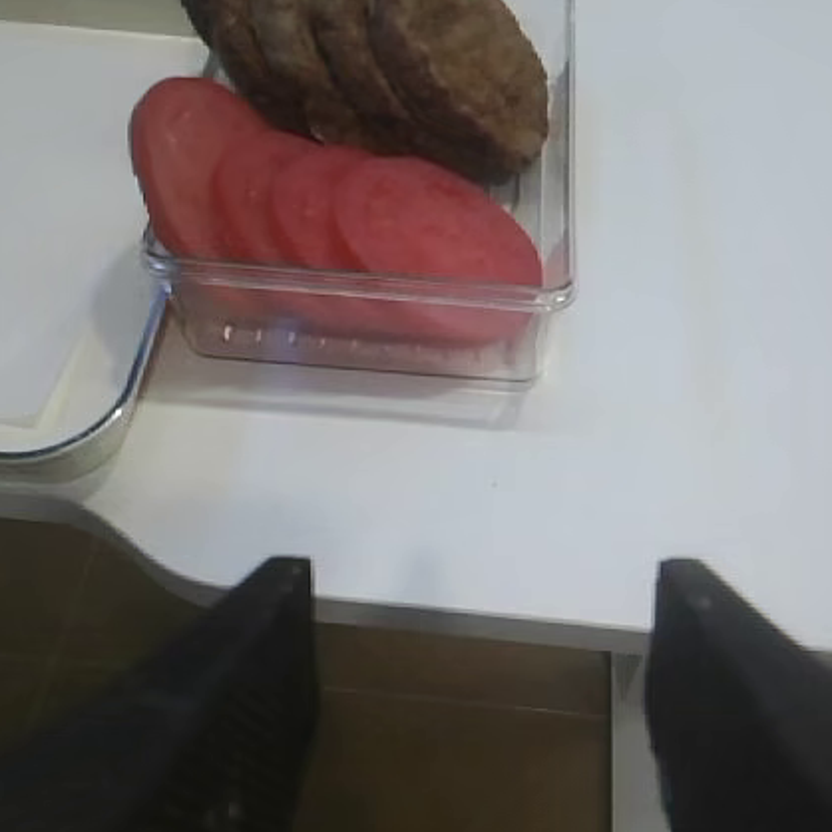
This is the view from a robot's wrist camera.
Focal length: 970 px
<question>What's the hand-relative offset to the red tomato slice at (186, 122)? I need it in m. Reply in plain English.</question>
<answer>I can touch the red tomato slice at (186, 122) with my fingertips by moving 0.095m left, 0.044m up and 0.222m forward.</answer>
